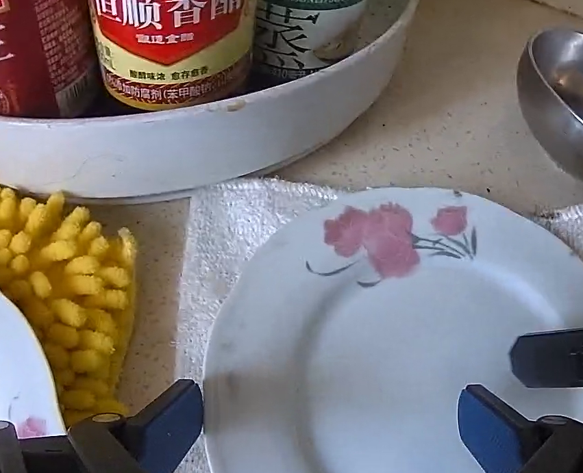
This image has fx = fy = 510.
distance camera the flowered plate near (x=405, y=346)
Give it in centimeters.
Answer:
~18.2 cm.
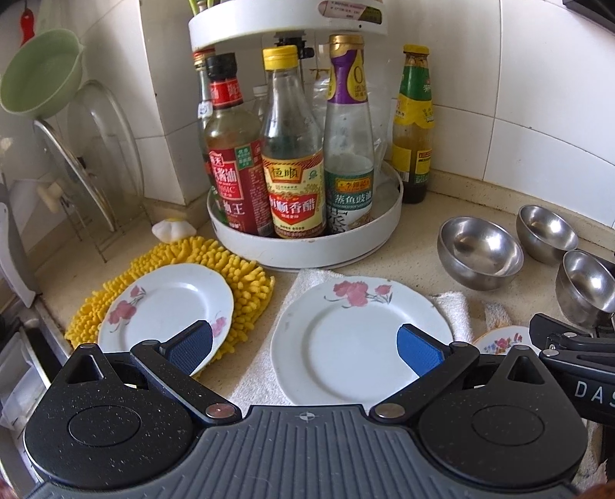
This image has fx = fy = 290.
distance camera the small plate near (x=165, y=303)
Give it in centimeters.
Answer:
~31.0 cm.
